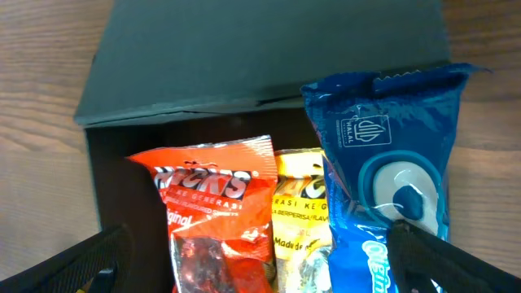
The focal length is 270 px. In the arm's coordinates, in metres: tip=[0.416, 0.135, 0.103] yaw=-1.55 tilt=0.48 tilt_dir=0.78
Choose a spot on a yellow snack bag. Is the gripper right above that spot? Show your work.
Yellow snack bag: at (299, 207)
Spot straight below the gripper: (294, 196)
Gap right in the picture ≈ 0.003 m
Gap up in the picture ≈ -0.005 m
Picture right, in the arm's axes = (cos(yaw), sin(yaw)) = (cos(-1.55), sin(-1.55)) = (0.021, -1.000)
Picture up, in the arm's axes = (-sin(yaw), cos(yaw)) = (1.000, 0.021)
Move = gap right × picture right + gap up × picture up = 0.003 × (0.021, -1.000) + (-0.005) × (1.000, 0.021) = (-0.005, -0.003) m
New position = tip + move = (0.416, 0.135) + (-0.005, -0.003) = (0.411, 0.132) m
Length of the move = √((-0.005)² + (-0.003)²) = 0.006 m
Lined up (within 0.02 m)? 0.006 < 0.02, so yes
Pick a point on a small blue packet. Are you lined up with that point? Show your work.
Small blue packet: at (384, 119)
Spot straight below the gripper: (294, 196)
Gap right in the picture ≈ 0.041 m
Gap up in the picture ≈ 0.044 m
Picture right, in the arm's axes = (cos(yaw), sin(yaw)) = (cos(-1.55), sin(-1.55)) = (0.021, -1.000)
Picture up, in the arm's axes = (-sin(yaw), cos(yaw)) = (1.000, 0.021)
Move = gap right × picture right + gap up × picture up = 0.041 × (0.021, -1.000) + 0.044 × (1.000, 0.021) = (0.045, -0.040) m
New position = tip + move = (0.416, 0.135) + (0.045, -0.040) = (0.461, 0.095) m
Length of the move = √(0.045² + (-0.040)²) = 0.060 m
Lined up (within 0.02 m)? 0.060 ≥ 0.02, so no
